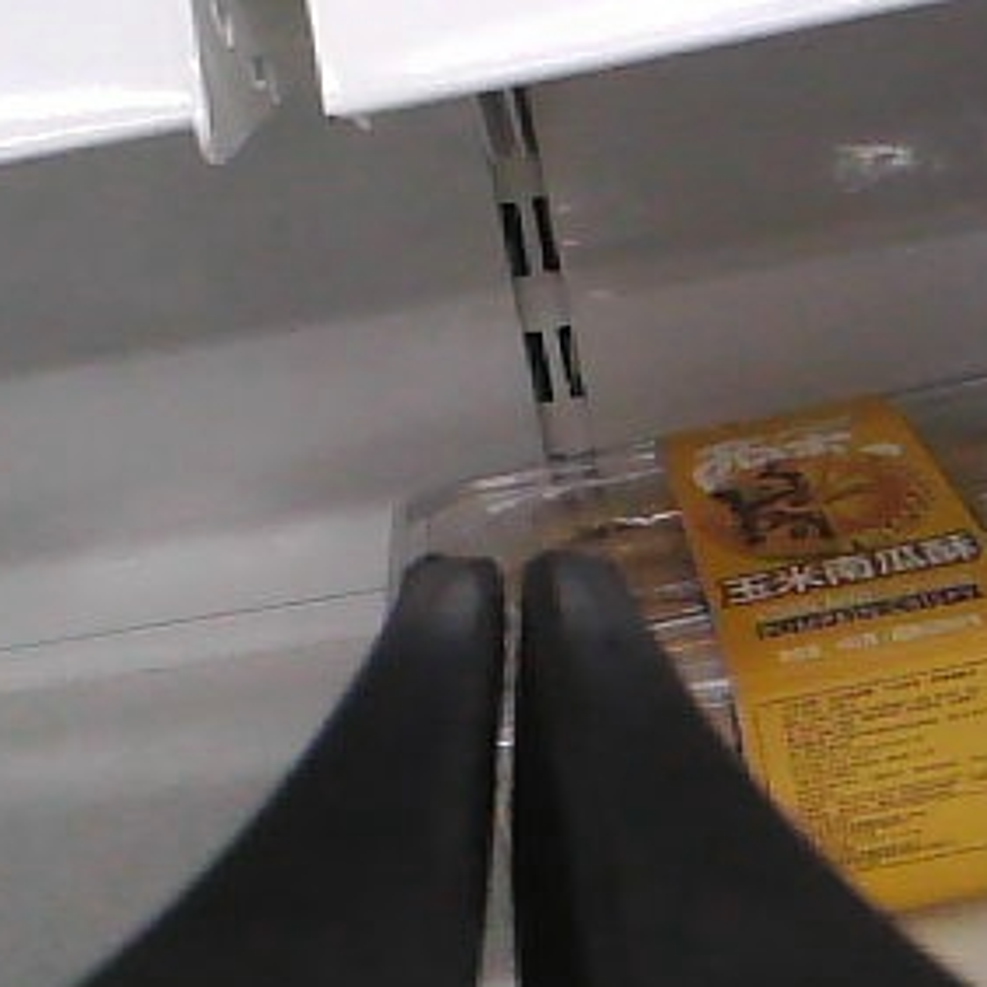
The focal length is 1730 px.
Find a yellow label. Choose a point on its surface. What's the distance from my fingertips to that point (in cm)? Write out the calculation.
Where the fingertips would meet: at (519, 682), depth ≈ 12.0 cm
Yellow label: at (876, 635), depth ≈ 42.7 cm
Ahead = object depth - fingertip depth = 42.7 - 12.0 = 30.7 cm
Right of the fingertips ≈ 8.8 cm
Down from the fingertips ≈ 6.5 cm
Straight-line distance = sqrt(ahead^2 + right^2 + down^2) = sqrt(30.7^2 + 8.8^2 + 6.5^2) = 32.6 cm
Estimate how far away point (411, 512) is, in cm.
56.9
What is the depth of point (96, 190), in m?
0.629
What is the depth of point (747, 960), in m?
0.071
